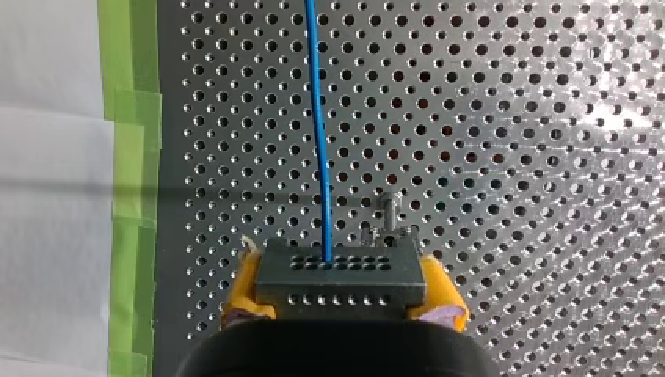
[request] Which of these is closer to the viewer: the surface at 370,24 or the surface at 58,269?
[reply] the surface at 370,24
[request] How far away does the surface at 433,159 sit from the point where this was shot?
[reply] 37.2 cm
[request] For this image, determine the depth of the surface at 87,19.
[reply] 38.6 cm
